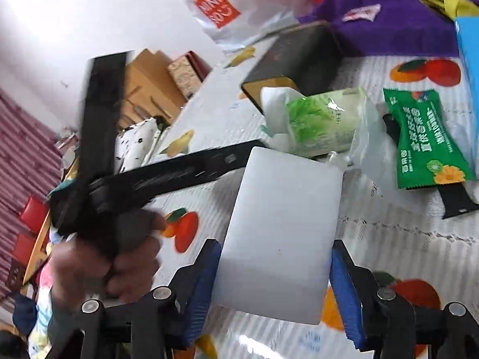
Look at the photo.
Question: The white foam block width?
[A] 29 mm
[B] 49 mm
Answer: [B]

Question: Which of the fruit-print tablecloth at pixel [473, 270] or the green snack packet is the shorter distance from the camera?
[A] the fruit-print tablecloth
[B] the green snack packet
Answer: [A]

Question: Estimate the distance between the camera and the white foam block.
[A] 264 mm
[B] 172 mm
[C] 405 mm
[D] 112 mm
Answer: [D]

